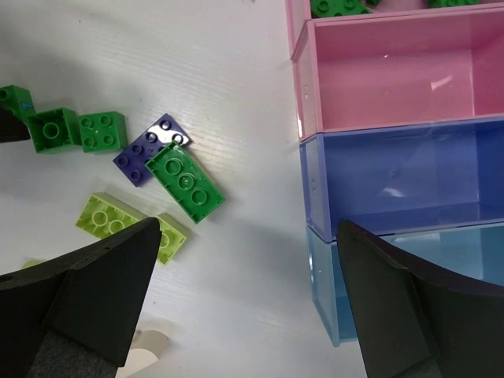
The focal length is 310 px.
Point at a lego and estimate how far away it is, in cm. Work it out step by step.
Location: (185, 183)
Edges: (159, 152), (211, 211)
Apparent span = √((211 − 159)² + (211 − 152)²) = 79 px
Physical span ≈ 6.3 cm
Distance = focal length × physical span / apparent span = 310 × 6.3 / 79 = 24.7 cm
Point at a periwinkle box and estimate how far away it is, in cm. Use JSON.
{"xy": [315, 177], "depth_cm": 22.5}
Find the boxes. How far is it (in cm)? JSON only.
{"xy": [309, 79], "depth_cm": 21.5}
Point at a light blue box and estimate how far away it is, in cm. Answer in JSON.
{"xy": [321, 276], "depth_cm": 24.0}
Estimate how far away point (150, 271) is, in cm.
13.8
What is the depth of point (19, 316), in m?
0.06
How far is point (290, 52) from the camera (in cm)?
27.5
